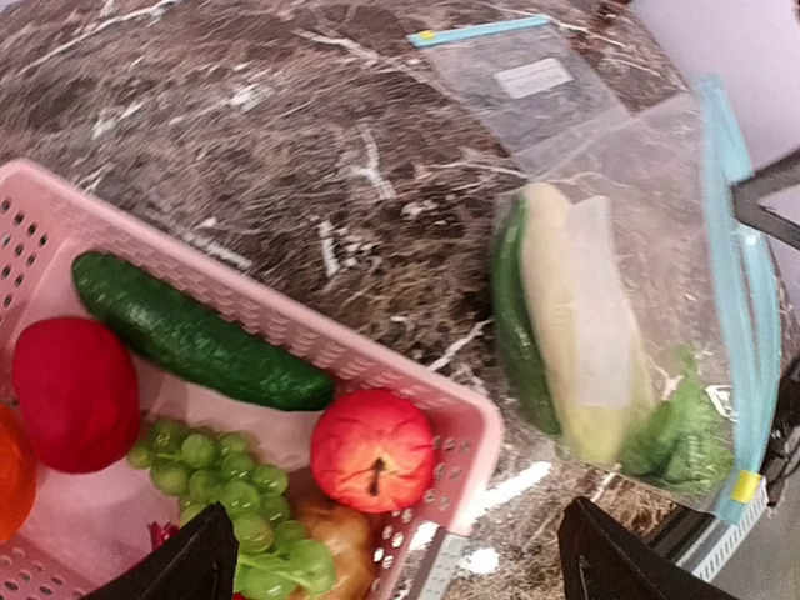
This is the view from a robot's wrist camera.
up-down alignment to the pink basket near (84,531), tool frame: down 114 millimetres
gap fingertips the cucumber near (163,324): 165 millimetres
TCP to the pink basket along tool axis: 50 millimetres
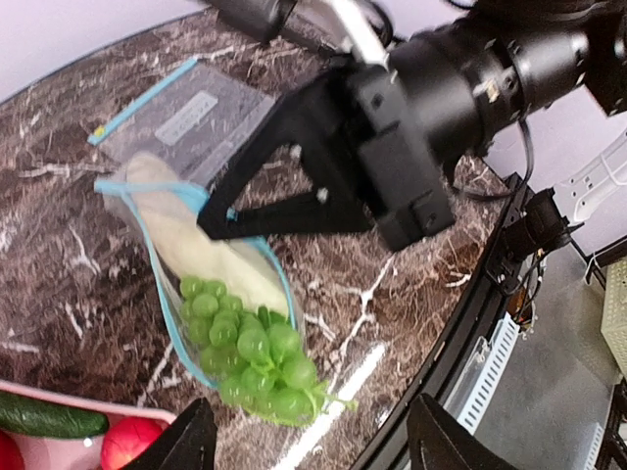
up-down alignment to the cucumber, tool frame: down 140 millimetres
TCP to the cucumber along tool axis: 59 millimetres
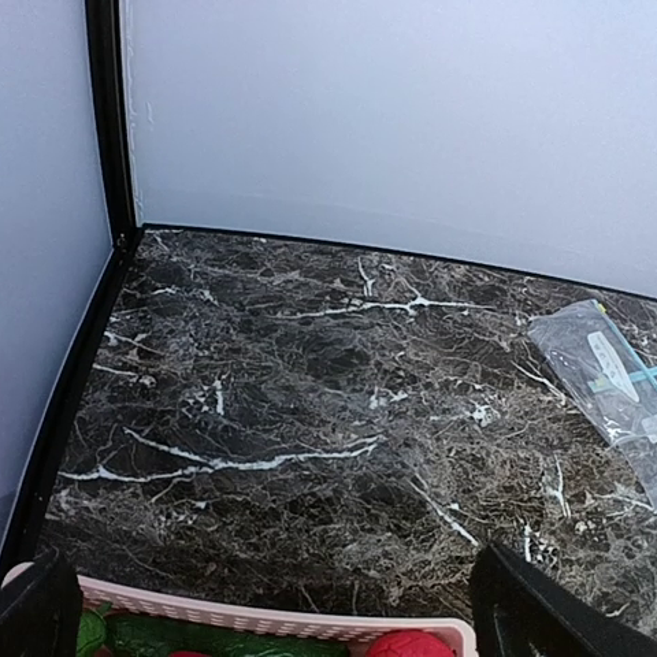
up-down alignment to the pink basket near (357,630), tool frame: down 175 millimetres
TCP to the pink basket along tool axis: 84 millimetres
